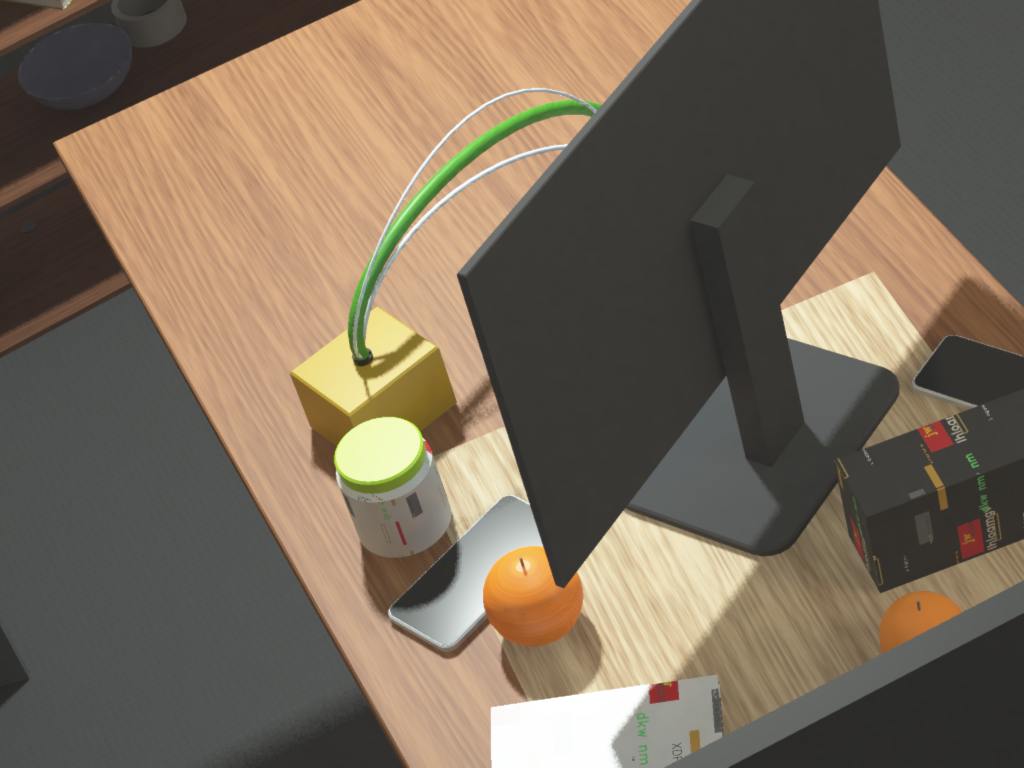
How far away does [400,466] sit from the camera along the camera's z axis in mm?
2246

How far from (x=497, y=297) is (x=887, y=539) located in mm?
411

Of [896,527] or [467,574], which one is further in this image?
[467,574]

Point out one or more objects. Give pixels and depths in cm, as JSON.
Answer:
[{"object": "jar", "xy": [392, 487], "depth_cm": 224.6}, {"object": "monitor", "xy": [691, 284], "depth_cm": 213.3}]

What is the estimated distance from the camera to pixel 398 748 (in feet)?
7.110

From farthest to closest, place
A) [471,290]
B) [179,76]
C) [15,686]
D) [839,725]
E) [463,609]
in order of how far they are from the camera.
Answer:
[179,76] → [15,686] → [463,609] → [471,290] → [839,725]

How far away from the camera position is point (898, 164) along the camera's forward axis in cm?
367.9

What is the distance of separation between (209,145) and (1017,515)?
0.982 metres

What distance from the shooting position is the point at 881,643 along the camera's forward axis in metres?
2.085

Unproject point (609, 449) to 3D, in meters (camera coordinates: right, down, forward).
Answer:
(0.074, 0.050, 2.099)

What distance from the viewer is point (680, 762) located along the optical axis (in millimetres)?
1523

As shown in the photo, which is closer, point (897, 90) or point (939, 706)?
point (939, 706)

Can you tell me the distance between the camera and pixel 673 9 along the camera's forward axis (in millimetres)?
2747

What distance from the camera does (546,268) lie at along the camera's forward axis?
1954mm

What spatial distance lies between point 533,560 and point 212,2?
6.202 feet

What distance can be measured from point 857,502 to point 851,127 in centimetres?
34.5

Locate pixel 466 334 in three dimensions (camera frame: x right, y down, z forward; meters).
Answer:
(-0.041, -0.044, 2.482)

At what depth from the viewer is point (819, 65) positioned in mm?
2206
